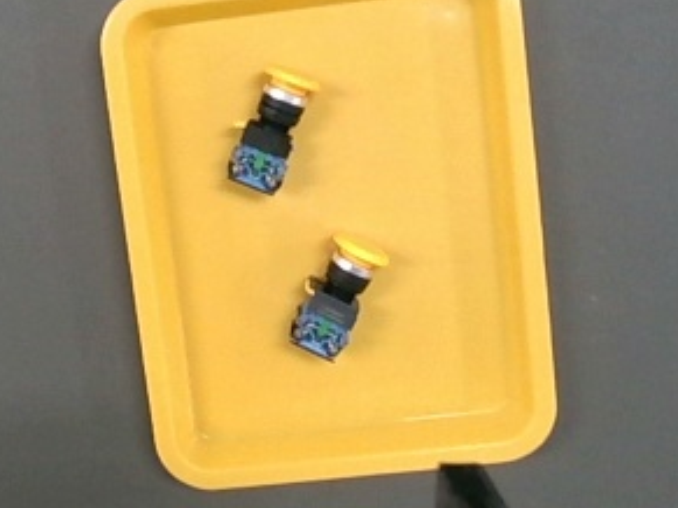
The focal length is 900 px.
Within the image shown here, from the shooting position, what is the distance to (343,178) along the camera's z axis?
611 mm

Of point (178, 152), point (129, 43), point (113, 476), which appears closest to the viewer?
point (129, 43)

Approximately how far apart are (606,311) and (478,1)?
0.23 meters

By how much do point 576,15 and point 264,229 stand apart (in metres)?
0.25

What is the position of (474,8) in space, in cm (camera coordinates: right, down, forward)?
(8.8, -16.2, 59.8)

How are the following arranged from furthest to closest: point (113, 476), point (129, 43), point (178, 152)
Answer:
point (113, 476), point (178, 152), point (129, 43)

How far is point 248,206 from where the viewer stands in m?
0.61

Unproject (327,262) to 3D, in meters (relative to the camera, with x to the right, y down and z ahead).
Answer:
(-0.009, 0.005, 0.620)

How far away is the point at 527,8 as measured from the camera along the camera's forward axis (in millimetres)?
603

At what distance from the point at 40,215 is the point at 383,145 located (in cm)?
23.9

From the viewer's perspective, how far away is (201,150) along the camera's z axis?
59.9cm

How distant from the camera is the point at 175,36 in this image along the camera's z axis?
0.58 meters

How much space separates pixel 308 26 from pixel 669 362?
0.34 m

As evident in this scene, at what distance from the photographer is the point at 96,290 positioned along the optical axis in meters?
0.61

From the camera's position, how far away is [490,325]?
639mm

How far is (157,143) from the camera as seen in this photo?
0.59 meters

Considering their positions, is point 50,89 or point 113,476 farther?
point 113,476

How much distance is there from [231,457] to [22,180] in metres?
0.24

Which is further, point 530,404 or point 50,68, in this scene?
point 530,404

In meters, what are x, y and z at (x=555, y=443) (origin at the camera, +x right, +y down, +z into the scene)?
(0.146, 0.129, 0.660)

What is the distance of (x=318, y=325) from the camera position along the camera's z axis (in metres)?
0.60

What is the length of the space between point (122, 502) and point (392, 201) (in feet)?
0.94
